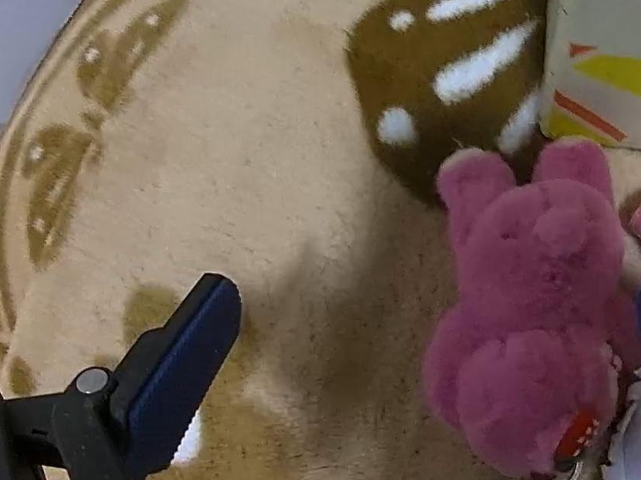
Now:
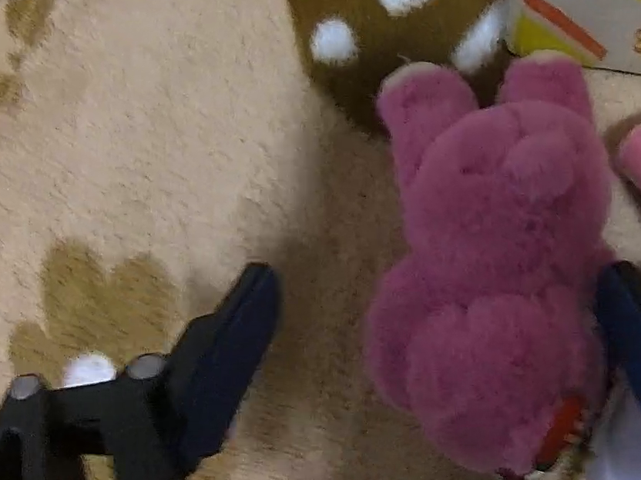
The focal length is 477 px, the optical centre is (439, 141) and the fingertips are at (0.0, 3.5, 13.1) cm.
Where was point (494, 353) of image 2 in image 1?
[522, 375]
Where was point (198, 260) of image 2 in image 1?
[279, 307]
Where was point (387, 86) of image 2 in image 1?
[444, 168]
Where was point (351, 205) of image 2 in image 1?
[411, 263]
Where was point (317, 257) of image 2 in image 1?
[382, 306]
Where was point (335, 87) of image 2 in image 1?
[399, 165]
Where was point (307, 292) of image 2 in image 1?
[372, 335]
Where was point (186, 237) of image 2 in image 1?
[267, 287]
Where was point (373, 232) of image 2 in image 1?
[429, 285]
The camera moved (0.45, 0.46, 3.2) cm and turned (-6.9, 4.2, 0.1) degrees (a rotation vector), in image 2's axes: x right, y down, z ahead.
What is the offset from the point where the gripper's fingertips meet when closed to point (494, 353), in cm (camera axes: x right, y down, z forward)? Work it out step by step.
Match in image 1: (522, 375)
Lens distortion: too large to triangulate
Estimated depth ≈ 9.1 cm
Right of the camera ≈ 1.1 cm
Down from the camera ≈ 4.4 cm
From the fingertips = (right, down, depth) − fingertips = (1.1, 4.4, 9.1) − (0.0, 3.5, 13.1) = (1.1, 0.9, -4.0) cm
If I closed now, would that point be between the fingertips? maybe
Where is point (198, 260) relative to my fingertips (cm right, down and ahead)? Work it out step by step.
Match in image 1: (279, 307)
Lens distortion: too large to triangulate
Estimated depth ≈ 13.9 cm
Right of the camera ≈ -7.9 cm
Down from the camera ≈ 3.9 cm
From the fingertips = (right, down, depth) − fingertips = (-7.9, 3.9, 13.9) − (0.0, 3.5, 13.1) = (-7.9, 0.4, 0.8) cm
If I closed now, would that point be between the fingertips? no
